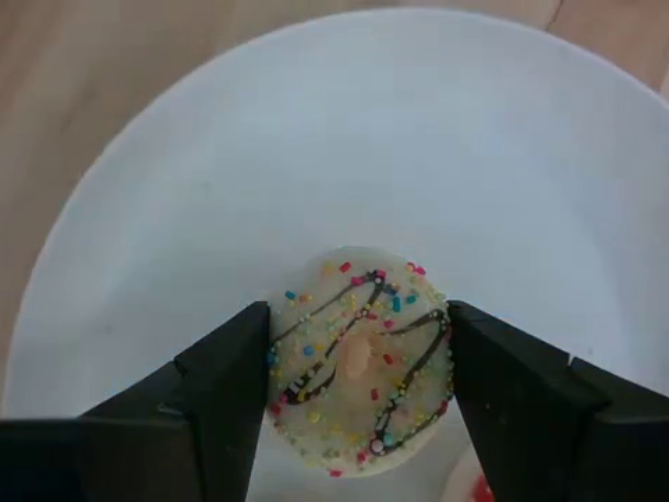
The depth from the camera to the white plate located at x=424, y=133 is 13 cm.
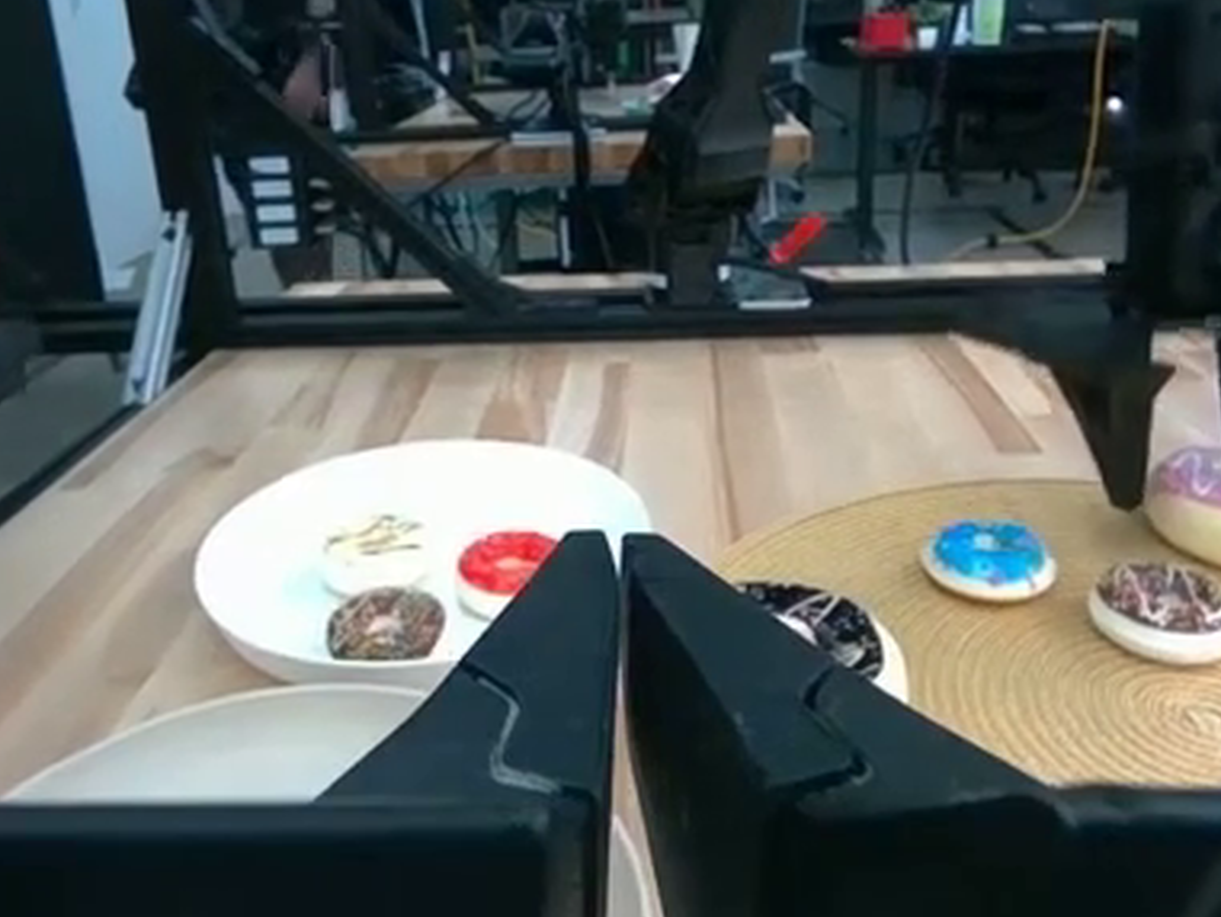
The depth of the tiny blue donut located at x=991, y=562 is 42 cm.
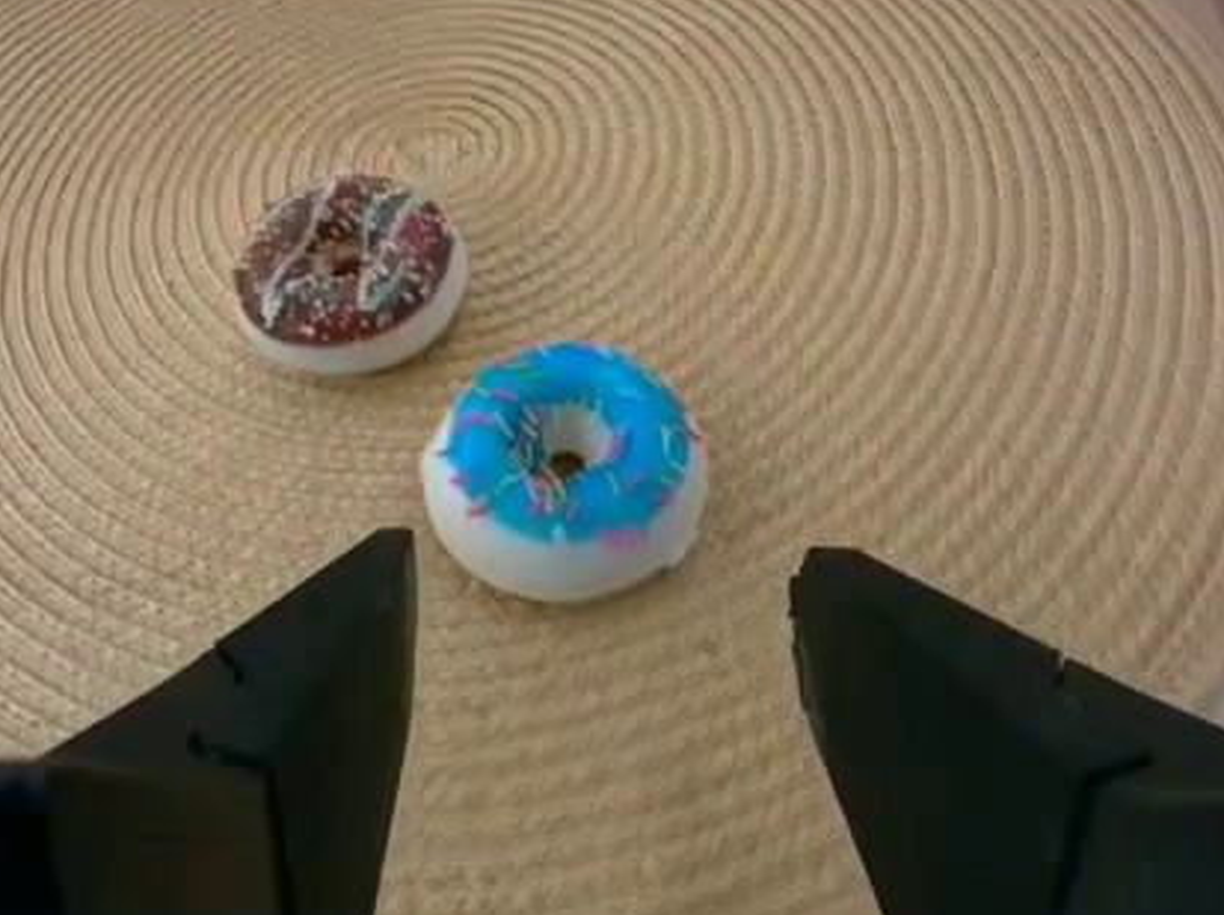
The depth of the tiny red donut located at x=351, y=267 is 20 cm.
